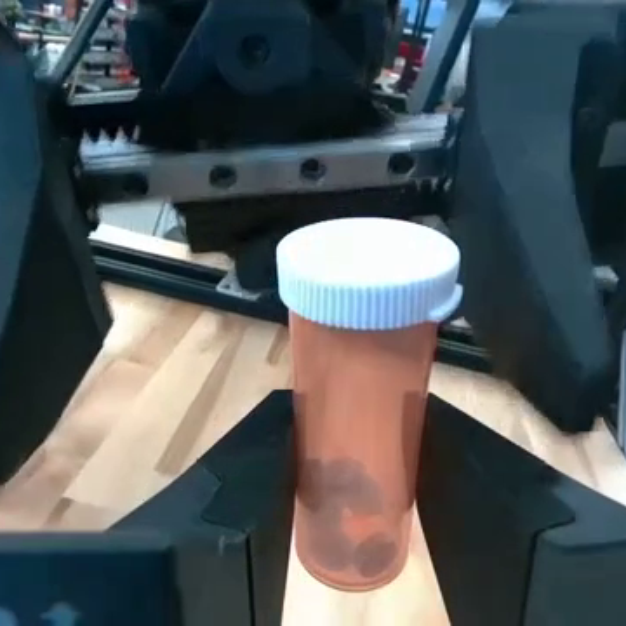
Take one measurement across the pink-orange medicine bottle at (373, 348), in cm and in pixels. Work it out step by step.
Actual size ≈ 6.1 cm
Opposite edges: (365, 219), (389, 582)
Apparent size = sqrt((389 - 365)^2 + (582 - 219)^2) = 364 px
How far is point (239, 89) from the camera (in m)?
0.123
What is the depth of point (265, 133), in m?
0.129
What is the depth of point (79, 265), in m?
0.109
